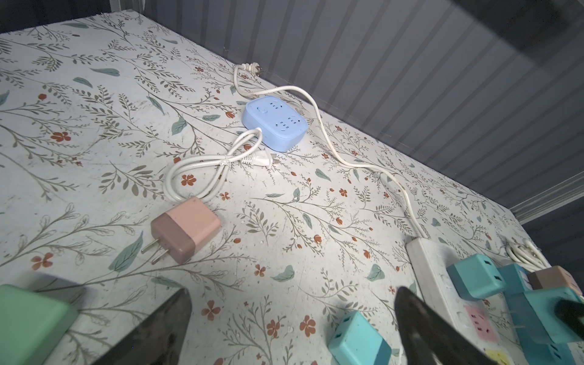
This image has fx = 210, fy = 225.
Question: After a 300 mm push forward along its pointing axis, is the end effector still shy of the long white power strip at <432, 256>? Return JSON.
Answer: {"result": false}

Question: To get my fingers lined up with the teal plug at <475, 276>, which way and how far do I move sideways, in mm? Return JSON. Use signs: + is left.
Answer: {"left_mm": -230}

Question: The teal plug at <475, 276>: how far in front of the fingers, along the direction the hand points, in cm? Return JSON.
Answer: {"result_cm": 11}

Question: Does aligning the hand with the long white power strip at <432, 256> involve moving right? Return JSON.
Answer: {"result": true}

